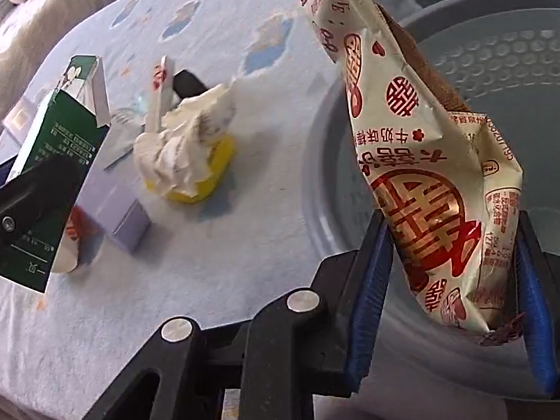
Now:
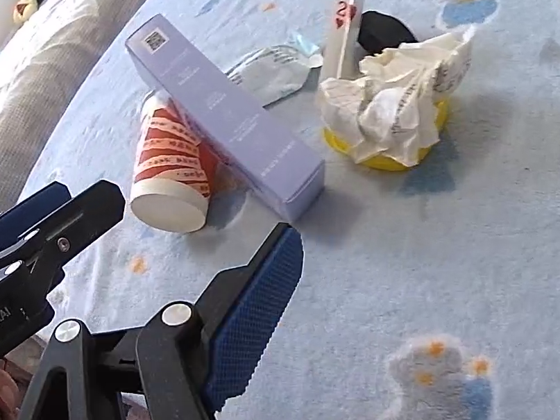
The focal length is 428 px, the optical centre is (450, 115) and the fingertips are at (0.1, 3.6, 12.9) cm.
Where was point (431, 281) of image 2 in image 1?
[214, 286]
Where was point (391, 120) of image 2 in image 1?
[172, 162]
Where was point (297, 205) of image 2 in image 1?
[125, 237]
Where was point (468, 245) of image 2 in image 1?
[238, 255]
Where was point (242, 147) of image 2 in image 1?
[83, 195]
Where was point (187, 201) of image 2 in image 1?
[63, 246]
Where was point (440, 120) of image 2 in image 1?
[218, 157]
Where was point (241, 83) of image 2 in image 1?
[102, 144]
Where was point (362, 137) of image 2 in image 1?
[159, 178]
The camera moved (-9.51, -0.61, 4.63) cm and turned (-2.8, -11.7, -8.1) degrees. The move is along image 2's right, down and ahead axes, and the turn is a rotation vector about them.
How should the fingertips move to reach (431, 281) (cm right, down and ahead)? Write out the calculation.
In image 1: (214, 286)
Lens distortion: too large to triangulate
Depth by eye: about 18.8 cm
Right of the camera: about -0.9 cm
Down from the camera: about 7.7 cm
From the fingertips = (right, down, depth) - fingertips = (-0.9, 7.7, 18.8) - (0.1, 3.6, 12.9) = (-1.0, 4.1, 5.9) cm
Between the fingers? no
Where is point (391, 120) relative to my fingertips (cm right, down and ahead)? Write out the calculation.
In image 1: (172, 162)
Lens distortion: too large to triangulate
Depth by eye: about 20.4 cm
Right of the camera = (x - centre x) * depth / focal length = (391 - 450) * 20.4 / 428 = -2.8 cm
Down from the camera = (y - centre y) * depth / focal length = (120 - 115) * 20.4 / 428 = 0.2 cm
From the fingertips = (right, down, depth) - fingertips = (-2.8, 0.2, 20.4) - (0.1, 3.6, 12.9) = (-2.9, -3.4, 7.5) cm
Between the fingers? no
